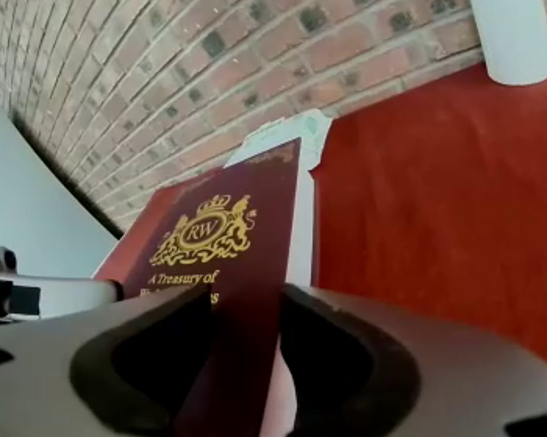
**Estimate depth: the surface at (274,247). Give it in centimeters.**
12.4cm.

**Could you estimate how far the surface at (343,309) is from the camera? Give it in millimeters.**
77mm.

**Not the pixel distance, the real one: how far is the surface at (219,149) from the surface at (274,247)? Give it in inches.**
17.9in.

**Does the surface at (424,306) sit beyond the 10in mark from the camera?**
No.

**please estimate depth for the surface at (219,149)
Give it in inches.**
20.6in.

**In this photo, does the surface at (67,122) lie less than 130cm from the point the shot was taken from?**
Yes.

